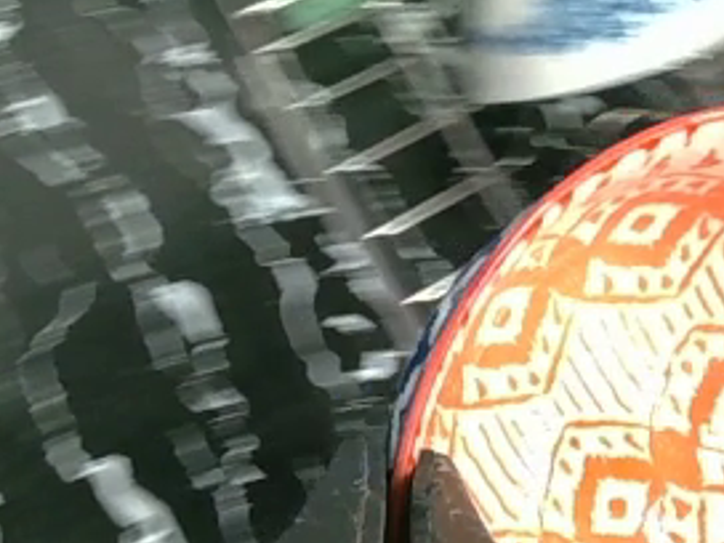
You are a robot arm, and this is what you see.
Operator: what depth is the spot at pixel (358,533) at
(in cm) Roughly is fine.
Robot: Its depth is about 10 centimetres.
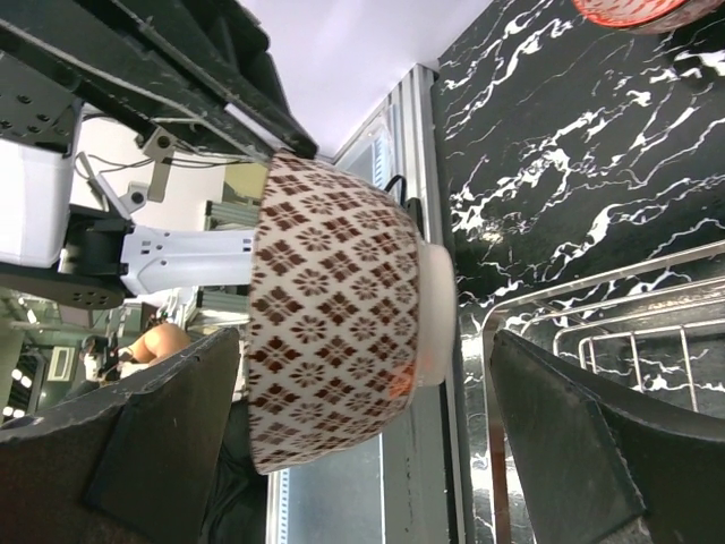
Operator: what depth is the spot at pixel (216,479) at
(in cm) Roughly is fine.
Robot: Its depth is about 115 centimetres.
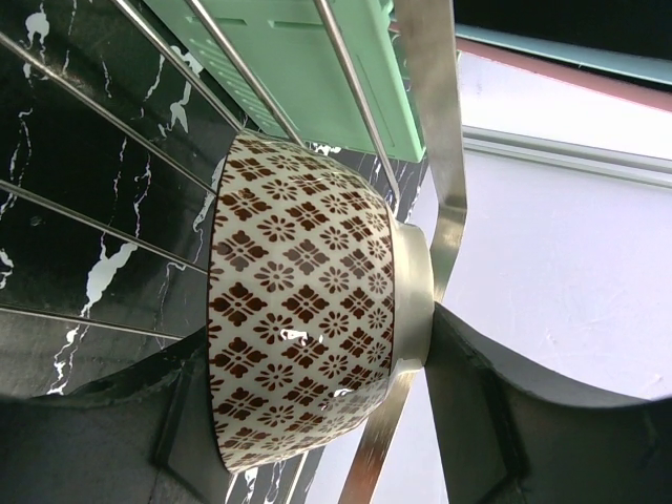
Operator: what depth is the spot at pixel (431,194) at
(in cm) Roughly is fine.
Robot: Its depth is about 60 centimetres.
